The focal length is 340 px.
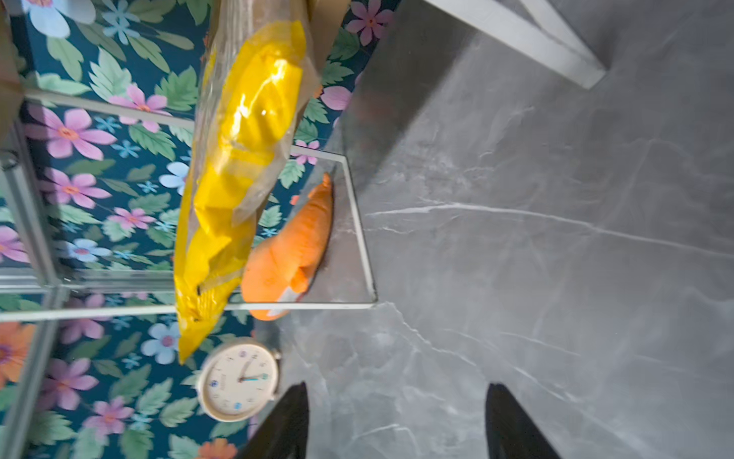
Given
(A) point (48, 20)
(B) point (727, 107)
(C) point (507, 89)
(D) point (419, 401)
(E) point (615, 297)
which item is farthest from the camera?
(A) point (48, 20)

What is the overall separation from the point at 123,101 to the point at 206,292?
0.423m

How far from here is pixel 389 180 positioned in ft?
1.220

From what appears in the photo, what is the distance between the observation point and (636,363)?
0.161 meters

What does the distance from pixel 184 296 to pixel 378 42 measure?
35.8 centimetres

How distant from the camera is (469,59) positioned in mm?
276

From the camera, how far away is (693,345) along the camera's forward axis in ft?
0.465

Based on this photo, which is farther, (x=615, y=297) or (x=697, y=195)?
(x=615, y=297)

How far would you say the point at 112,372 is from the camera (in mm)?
766

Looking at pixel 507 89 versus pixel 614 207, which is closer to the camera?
pixel 614 207

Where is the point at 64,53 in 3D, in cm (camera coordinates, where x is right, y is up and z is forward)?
(-35.6, 19.7, 42.0)

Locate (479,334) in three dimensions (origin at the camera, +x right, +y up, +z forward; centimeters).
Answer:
(8.4, -7.2, 24.8)

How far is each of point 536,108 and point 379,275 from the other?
0.224 metres

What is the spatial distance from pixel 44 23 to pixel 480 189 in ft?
1.636

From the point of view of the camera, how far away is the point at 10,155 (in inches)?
18.61

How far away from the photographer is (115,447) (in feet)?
2.348

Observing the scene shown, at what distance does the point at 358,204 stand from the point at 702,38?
0.341 m

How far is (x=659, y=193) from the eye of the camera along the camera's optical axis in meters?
0.154

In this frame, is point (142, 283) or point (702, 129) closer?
point (702, 129)

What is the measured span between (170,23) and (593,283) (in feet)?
1.633

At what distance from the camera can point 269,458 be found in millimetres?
74

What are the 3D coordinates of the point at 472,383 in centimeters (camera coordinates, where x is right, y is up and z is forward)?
(7.9, -10.5, 25.1)

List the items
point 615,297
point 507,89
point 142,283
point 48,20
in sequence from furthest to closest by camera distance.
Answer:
point 142,283
point 48,20
point 507,89
point 615,297
